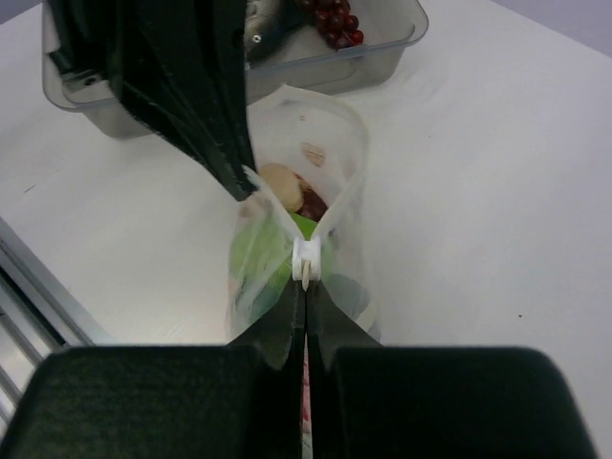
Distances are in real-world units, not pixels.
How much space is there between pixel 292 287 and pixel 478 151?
1.346 feet

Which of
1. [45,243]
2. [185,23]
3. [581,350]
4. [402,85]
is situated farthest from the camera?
[402,85]

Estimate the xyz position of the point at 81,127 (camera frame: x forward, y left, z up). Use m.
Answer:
(0.466, 0.287, 0.133)

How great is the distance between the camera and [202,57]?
152 mm

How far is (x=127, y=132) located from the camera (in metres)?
0.442

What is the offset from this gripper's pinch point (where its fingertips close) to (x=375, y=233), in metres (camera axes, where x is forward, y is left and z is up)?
(0.260, -0.073, 0.019)

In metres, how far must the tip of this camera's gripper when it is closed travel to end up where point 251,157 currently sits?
0.079

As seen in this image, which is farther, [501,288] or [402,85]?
[402,85]

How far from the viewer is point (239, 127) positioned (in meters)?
0.181

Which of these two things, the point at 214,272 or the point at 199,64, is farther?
the point at 214,272

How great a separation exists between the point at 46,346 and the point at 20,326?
36 millimetres

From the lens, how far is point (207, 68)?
0.158 meters

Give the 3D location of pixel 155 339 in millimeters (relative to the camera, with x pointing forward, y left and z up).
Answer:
(360, 149, -103)

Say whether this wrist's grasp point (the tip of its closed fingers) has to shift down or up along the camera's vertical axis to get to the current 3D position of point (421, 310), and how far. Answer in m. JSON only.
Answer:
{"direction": "down", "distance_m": 0.057}

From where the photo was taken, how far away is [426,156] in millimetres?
453

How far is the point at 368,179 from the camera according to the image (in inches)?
17.26

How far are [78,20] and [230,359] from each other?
0.518 feet

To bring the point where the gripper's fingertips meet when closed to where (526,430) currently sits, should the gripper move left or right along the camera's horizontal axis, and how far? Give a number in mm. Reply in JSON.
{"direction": "right", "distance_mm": 19}

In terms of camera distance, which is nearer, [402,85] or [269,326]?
[269,326]

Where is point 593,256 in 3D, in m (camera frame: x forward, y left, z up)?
(0.401, -0.307, -0.025)

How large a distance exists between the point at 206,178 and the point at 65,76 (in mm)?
269

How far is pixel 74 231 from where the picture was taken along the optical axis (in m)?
0.406

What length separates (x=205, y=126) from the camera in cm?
16.8

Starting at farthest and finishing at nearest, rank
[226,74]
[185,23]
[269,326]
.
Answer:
[226,74] > [185,23] > [269,326]

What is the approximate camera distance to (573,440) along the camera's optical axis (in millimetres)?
30

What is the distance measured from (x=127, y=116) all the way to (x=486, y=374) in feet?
1.516

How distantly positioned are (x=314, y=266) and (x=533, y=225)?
14.98 inches
